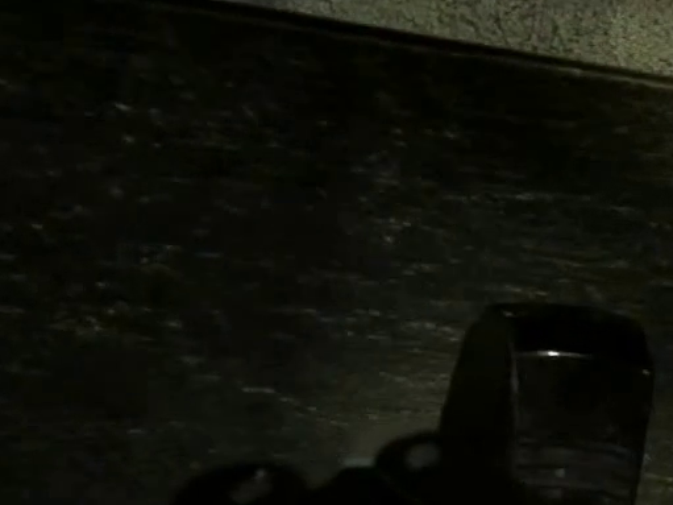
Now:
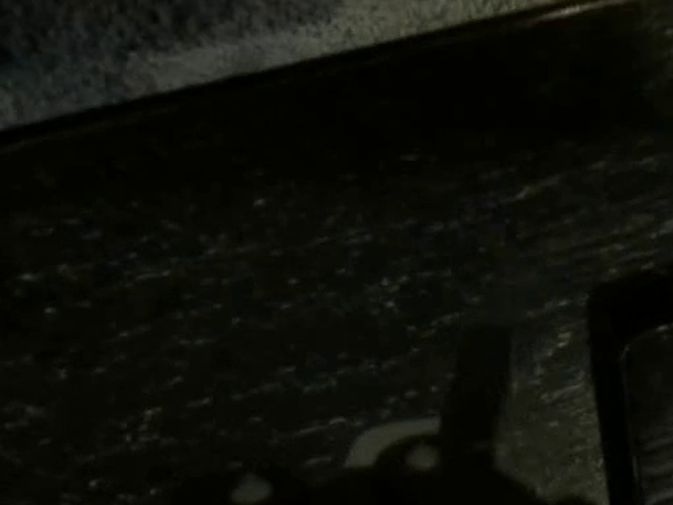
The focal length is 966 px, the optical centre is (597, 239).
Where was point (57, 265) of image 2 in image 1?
[148, 107]
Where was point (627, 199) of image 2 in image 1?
[596, 232]
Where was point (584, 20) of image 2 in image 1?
[622, 87]
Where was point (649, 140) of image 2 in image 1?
[630, 195]
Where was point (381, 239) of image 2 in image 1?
[402, 187]
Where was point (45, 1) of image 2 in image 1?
out of view
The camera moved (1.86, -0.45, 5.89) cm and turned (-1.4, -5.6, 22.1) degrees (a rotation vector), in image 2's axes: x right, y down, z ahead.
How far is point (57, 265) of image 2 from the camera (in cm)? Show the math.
In image 1: (148, 107)
Lens distortion: small
Corrected for the turn = (148, 107) rotated by (1.4, 5.6, -22.1) degrees = (235, 244)
Disparity in x = 235 - 57 = 178 px
Pixels from centre = 235 - 597 = -362 px
Depth = (focal length × move right - pixels from centre × move ahead) / disparity = (966 × 1.86 - (-362) × 5.89) / 178 = (1796.76 - (-2132.18)) / 178 = 3928.94 / 178 = 22.1 cm
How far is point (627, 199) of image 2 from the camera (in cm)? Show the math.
In image 1: (596, 232)
Lens distortion: small
Corrected for the turn = (596, 232) rotated by (1.4, 5.6, -22.1) degrees = (681, 192)
Disparity in x = 681 - 627 = 54 px
Pixels from centre = 681 - 597 = 84 px
Depth = (focal length × move right - pixels from centre × move ahead) / disparity = (966 × 1.86 - 84 × 5.89) / 54 = (1796.76 - 494.76) / 54 = 1302 / 54 = 24.1 cm
